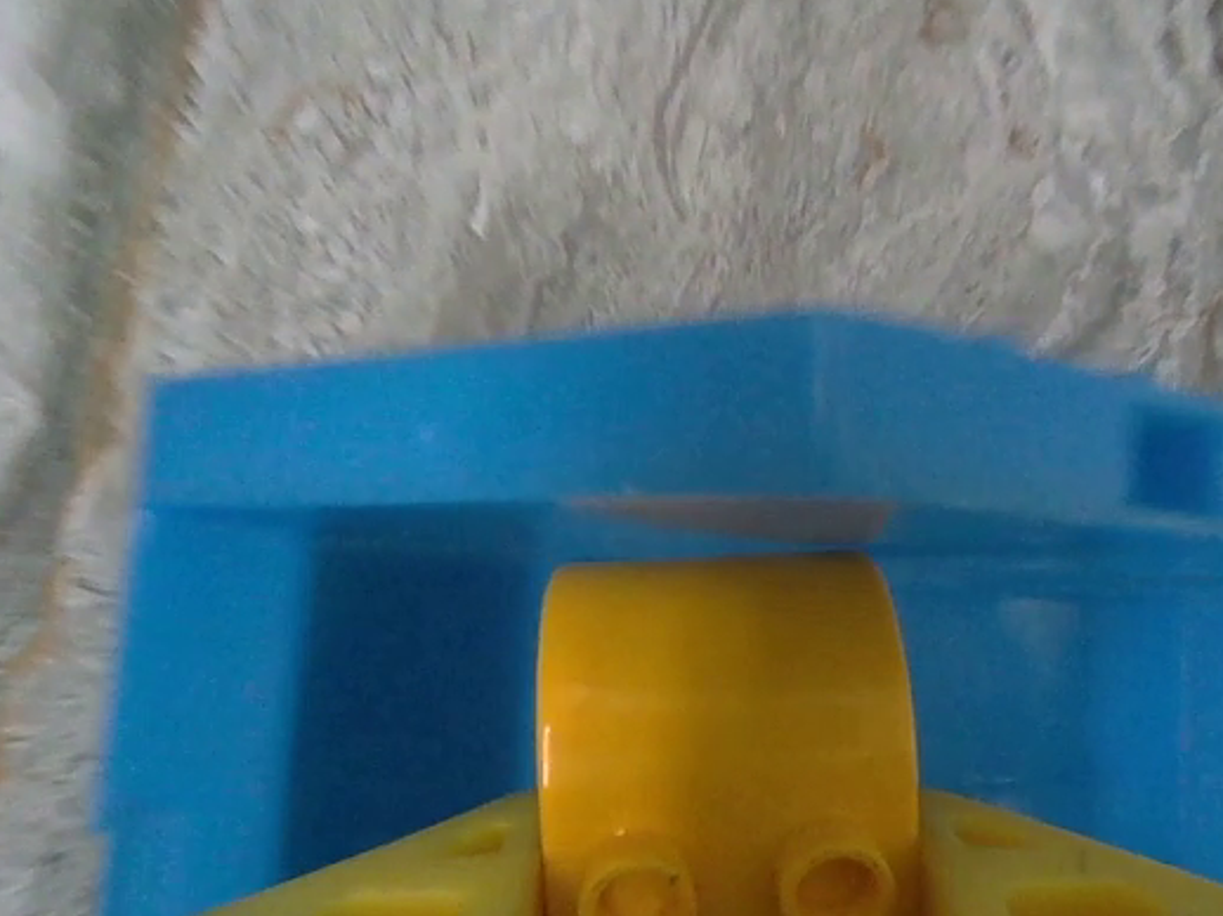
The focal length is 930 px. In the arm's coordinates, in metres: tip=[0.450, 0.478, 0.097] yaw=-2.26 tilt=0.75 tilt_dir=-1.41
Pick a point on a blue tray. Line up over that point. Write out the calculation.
Blue tray: pixel (1191, 614)
Where the gripper would land: (736, 836)
Gap right in the picture: about 0.160 m
Gap up in the picture: about 0.015 m
Picture right, in the arm's axes = (cos(yaw), sin(yaw)) = (cos(-2.26), sin(-2.26)) = (-0.636, -0.772)
Picture up, in the arm's axes = (-sin(yaw), cos(yaw)) = (0.772, -0.636)
Move = gap right * picture right + gap up * picture up = 0.160 * (-0.636, -0.772) + 0.015 * (0.772, -0.636) = (-0.090, -0.133) m
New position = tip + move = (0.450, 0.478) + (-0.090, -0.133) = (0.360, 0.345) m
Distance to move = sqrt((-0.090)^2 + (-0.133)^2) = 0.161 m
Lined up to begin with (within 0.02 m)? 0.161 >= 0.02, so no
